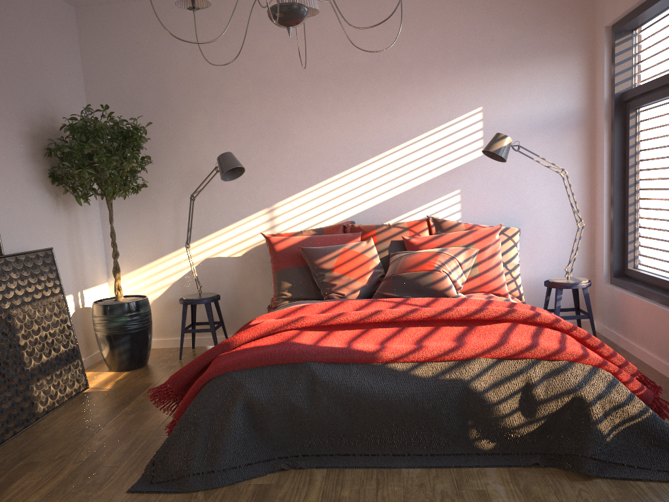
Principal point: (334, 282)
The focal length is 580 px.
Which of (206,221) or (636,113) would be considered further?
(206,221)

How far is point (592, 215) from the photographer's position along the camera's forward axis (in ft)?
15.4

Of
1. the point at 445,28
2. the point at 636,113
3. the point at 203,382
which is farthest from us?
the point at 445,28

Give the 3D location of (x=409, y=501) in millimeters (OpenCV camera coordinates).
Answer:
(305, 883, 2342)

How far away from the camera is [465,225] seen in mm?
4520

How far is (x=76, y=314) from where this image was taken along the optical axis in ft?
15.0

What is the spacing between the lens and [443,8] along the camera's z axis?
14.9ft

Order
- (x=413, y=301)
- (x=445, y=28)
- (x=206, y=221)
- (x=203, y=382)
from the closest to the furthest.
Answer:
(x=203, y=382)
(x=413, y=301)
(x=445, y=28)
(x=206, y=221)

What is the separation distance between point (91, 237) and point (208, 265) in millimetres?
991

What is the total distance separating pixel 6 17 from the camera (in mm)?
3883

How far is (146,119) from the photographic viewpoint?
4.87 meters

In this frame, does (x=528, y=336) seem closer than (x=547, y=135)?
Yes

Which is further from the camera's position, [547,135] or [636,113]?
[547,135]

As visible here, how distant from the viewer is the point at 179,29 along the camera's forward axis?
4.73 metres

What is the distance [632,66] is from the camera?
427cm

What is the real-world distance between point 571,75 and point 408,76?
4.16ft

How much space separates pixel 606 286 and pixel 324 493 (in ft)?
10.3

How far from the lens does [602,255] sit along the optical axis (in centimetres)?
457

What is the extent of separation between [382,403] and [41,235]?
292 cm

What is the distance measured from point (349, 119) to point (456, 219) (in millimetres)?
1212

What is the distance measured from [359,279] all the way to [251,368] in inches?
56.6

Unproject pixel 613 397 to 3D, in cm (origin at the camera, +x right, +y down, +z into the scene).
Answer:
(122, 50, 252)

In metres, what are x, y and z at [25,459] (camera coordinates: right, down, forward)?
(-1.60, 0.91, 2.99)
